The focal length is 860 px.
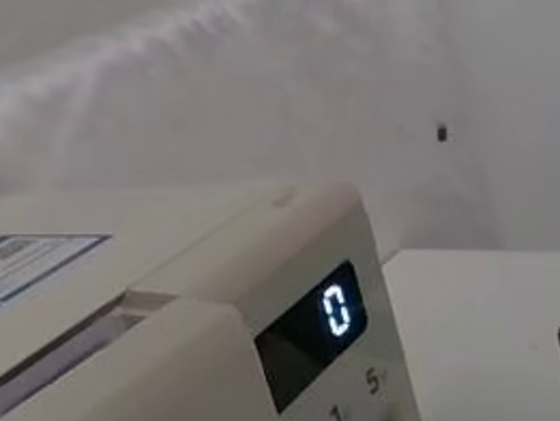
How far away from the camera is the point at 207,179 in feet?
2.095

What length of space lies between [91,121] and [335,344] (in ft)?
1.123

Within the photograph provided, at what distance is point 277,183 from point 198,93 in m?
0.370

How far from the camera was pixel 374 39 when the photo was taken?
784mm

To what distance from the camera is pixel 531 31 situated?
31.68 inches

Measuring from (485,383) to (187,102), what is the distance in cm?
28.3

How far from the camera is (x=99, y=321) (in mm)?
212

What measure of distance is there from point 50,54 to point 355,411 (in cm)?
37.7

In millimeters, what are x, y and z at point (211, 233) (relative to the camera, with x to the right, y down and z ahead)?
(-20, 6, 243)

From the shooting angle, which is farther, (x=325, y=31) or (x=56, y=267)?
(x=325, y=31)

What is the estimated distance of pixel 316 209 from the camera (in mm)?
249

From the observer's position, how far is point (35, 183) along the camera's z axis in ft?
1.681

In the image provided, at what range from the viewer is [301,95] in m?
0.719

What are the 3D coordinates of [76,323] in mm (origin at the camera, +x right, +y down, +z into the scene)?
(-50, 28, 206)

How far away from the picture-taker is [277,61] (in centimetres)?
69.7

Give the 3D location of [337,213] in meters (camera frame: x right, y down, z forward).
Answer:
(0.016, 0.001, 0.254)

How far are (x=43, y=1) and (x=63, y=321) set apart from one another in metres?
0.553

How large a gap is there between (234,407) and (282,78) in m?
0.532

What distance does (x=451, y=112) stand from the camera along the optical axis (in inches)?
33.97
